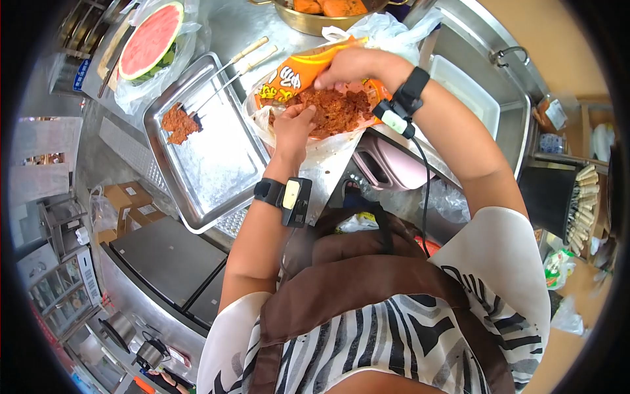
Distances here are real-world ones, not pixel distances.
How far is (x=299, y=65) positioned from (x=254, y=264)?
1.045 ft

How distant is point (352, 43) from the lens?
0.221 m

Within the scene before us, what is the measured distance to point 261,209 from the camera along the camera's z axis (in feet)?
0.941

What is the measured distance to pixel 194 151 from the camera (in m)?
0.453

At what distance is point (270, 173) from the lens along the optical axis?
30.2 centimetres

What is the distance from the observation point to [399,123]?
0.261m

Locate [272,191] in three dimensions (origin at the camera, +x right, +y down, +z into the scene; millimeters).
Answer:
(-65, 1, 292)

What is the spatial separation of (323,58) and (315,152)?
7.31 inches

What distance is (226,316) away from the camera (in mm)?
195

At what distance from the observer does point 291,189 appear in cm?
27.7

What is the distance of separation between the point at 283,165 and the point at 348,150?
7.35 inches

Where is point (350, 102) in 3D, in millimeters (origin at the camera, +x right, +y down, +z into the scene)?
(73, -194, 411)

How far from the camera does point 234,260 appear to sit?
25.8 centimetres

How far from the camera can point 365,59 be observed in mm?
213

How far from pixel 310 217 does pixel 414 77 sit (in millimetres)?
367

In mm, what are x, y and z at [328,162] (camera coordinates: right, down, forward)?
(26, -62, 450)
